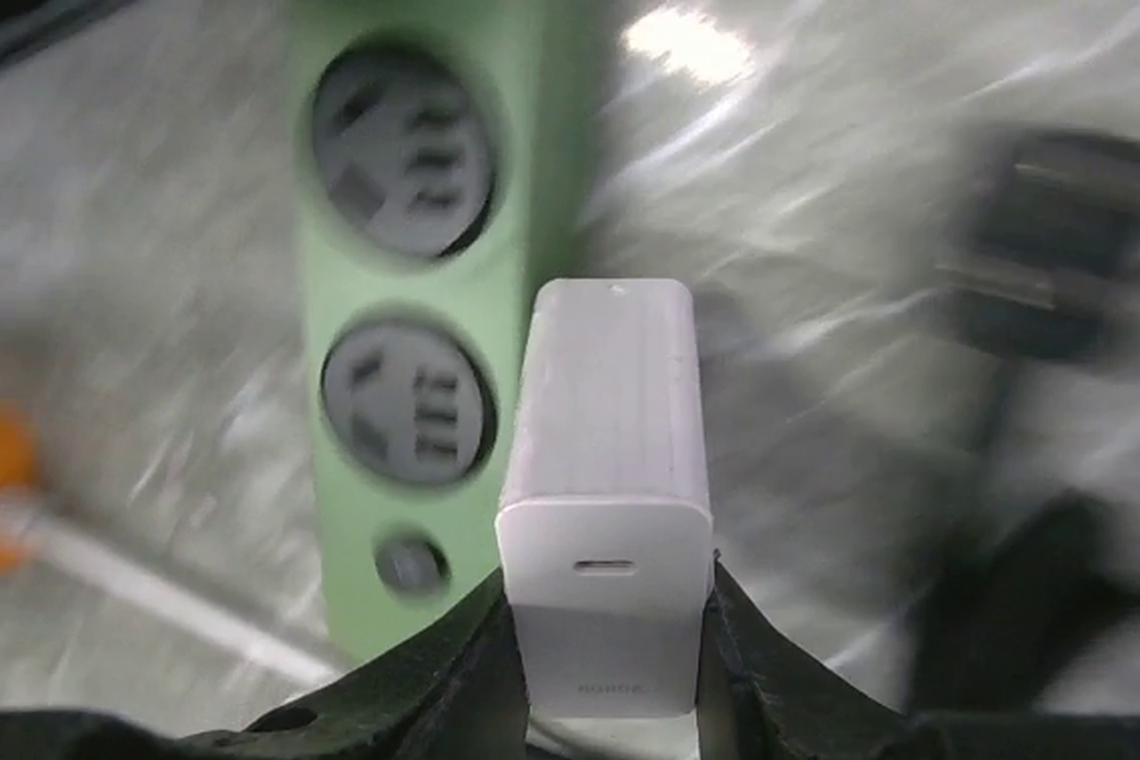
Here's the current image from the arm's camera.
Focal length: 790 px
**How much jaw opening does the white plug block at (607,540) require, in millimetres? Leave out the unit.**
27

**If you stretched a string from the green power strip at (446,115) straight to the white plug block at (607,540), how long would it be, in millimetres? Leave out the unit.**
76

**Let me know the length of the white plug block at (607,540). Answer in millimetres. Leave out the unit.**
75

